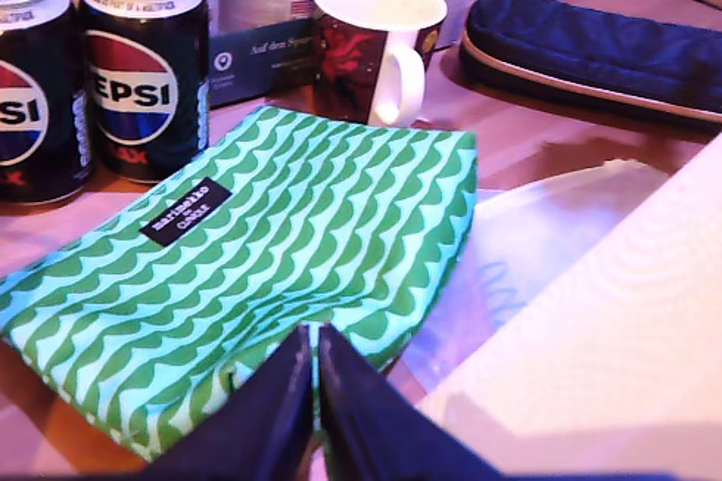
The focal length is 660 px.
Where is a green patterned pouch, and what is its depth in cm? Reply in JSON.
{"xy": [251, 264], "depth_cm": 31.2}
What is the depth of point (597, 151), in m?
0.45
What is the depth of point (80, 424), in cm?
26.2
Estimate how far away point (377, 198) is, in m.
0.32
